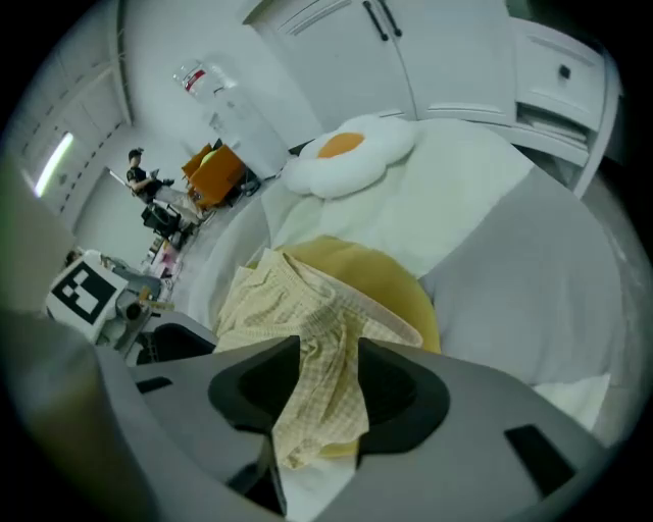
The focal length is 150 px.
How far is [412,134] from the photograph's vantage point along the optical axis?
0.223m

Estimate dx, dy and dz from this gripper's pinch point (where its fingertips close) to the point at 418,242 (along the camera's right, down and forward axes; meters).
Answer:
(0.133, -0.083, 0.092)

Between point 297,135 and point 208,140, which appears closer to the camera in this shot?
point 297,135

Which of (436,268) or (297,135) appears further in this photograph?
(297,135)

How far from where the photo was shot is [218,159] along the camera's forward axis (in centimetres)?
115.7

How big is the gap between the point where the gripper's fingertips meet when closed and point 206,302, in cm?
35.7

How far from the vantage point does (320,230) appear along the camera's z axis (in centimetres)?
31.3

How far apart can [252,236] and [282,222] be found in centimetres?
9.6

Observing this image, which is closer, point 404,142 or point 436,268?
point 436,268

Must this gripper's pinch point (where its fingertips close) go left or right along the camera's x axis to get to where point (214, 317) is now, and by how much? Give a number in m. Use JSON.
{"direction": "left", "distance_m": 0.252}

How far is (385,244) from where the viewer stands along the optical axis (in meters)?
0.223

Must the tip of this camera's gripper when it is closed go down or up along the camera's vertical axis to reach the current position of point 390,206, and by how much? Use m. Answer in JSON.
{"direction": "up", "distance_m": 0.150}

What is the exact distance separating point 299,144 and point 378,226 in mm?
1331

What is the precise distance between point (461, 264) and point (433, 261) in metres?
0.037

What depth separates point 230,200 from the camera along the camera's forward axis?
150.2cm

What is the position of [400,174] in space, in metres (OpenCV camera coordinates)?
(0.133, -0.166, 0.250)

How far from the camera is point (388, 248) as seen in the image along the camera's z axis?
218 mm

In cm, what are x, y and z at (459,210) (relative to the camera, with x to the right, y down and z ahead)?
(18.5, -7.6, 17.5)

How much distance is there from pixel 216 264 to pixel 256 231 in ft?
0.459

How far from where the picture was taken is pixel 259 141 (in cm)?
100.3

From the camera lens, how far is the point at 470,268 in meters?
0.143

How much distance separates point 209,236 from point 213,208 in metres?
0.622

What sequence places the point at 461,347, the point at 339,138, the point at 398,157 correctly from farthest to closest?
the point at 339,138, the point at 398,157, the point at 461,347

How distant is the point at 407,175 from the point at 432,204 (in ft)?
0.254

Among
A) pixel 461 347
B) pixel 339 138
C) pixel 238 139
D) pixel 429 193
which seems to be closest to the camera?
pixel 461 347

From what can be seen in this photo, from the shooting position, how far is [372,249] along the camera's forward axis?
21.8 centimetres

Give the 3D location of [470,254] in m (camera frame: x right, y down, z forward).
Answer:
(0.173, -0.011, 0.149)
